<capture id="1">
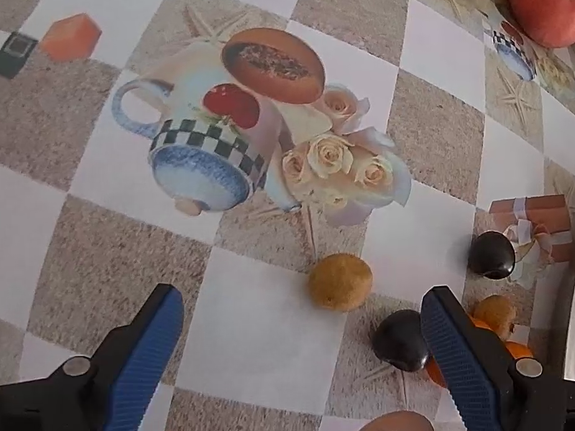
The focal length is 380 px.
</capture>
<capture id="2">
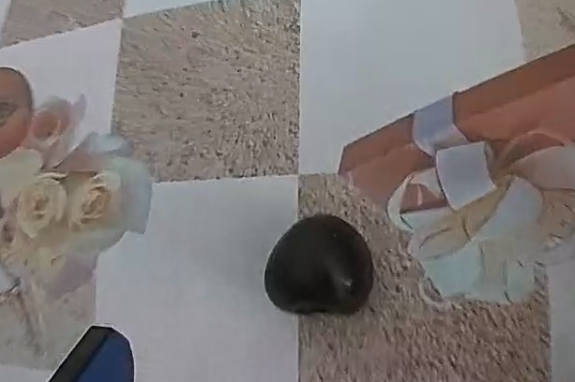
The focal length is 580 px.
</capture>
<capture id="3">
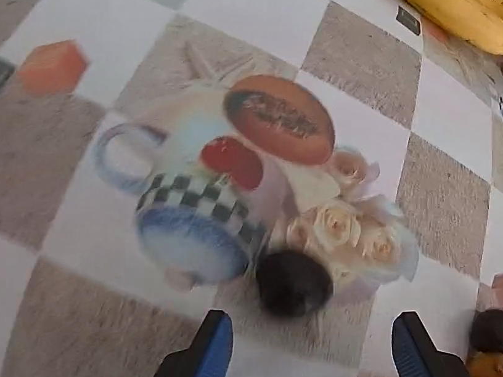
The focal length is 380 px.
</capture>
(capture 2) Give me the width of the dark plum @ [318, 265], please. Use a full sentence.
A gripper closing on the dark plum @ [318, 265] needs an opening of about 26 mm.
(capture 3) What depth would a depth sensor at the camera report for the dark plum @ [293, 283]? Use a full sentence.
Measured from the camera, the dark plum @ [293, 283] is 134 mm away.
